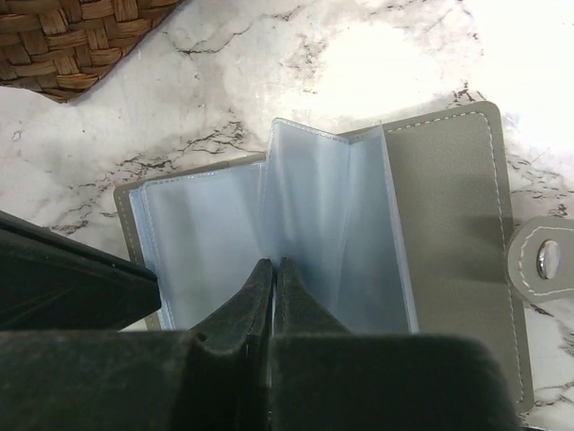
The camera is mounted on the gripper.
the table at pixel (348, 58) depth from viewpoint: 137 millimetres
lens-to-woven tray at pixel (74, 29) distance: 133 millimetres
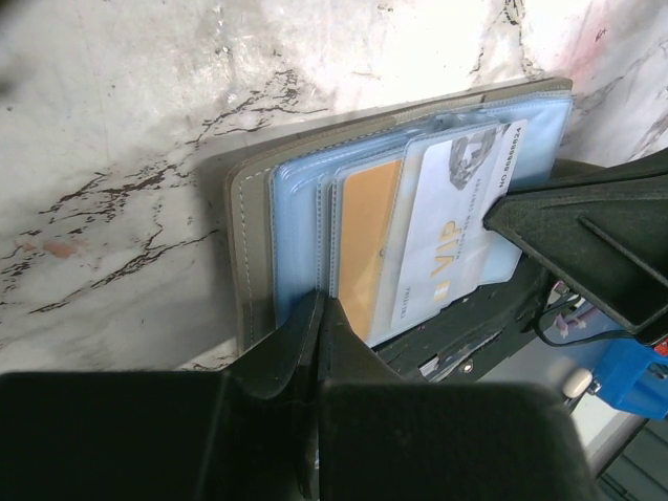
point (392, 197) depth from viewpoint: 133 millimetres
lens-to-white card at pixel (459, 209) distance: 158 millimetres
